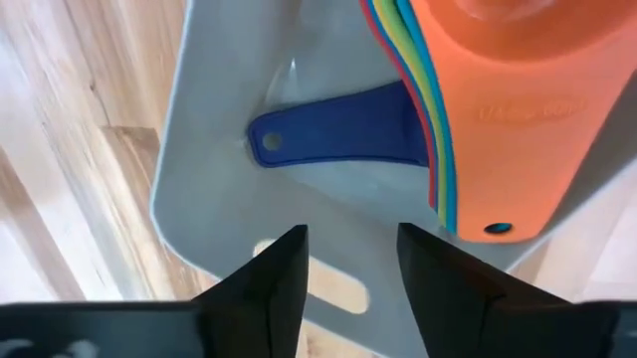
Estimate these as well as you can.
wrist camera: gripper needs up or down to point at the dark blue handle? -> Up.
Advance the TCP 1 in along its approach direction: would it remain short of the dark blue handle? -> Yes.
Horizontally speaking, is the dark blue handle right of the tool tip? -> Yes.
